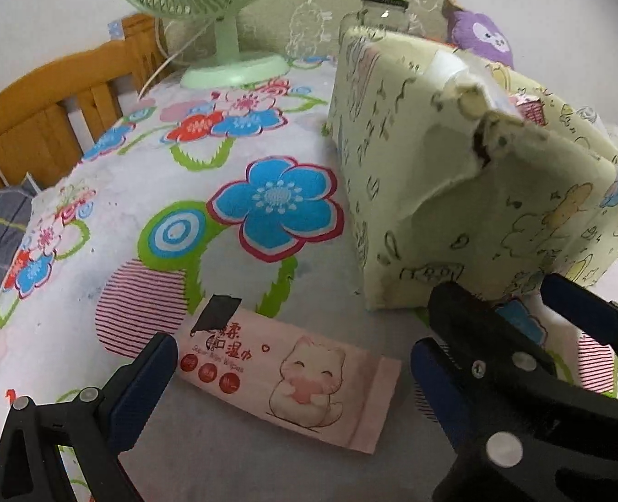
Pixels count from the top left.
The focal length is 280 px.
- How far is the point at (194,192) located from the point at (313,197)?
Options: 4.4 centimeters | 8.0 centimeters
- 8.0 centimeters
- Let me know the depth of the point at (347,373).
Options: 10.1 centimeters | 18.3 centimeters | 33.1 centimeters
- 10.1 centimeters
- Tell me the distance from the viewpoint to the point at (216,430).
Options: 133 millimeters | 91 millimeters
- 91 millimeters
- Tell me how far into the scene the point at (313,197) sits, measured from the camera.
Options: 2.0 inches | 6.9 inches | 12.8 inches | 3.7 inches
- 6.9 inches
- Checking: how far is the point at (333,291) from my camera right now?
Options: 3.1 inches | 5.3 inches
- 5.3 inches
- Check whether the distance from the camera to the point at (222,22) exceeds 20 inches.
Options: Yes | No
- No
